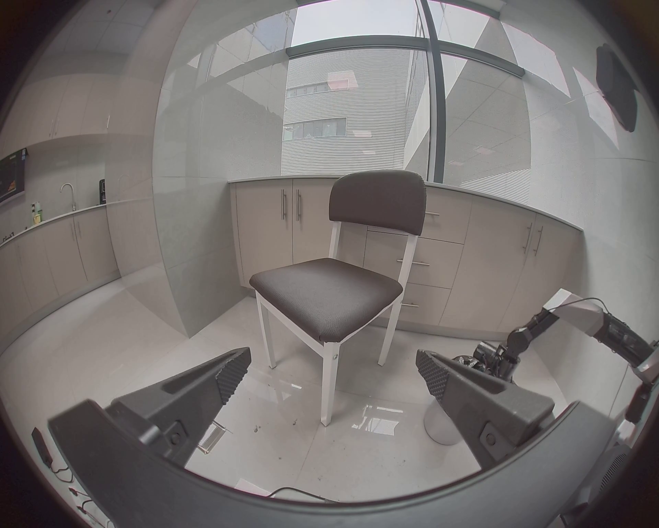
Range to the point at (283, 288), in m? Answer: about 0.460 m
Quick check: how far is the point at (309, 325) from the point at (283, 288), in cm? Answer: about 14.8 cm
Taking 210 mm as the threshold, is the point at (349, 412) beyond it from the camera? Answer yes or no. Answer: yes
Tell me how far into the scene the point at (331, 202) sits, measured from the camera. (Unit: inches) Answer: about 28.4 in
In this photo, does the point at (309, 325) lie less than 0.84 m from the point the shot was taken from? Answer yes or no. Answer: yes
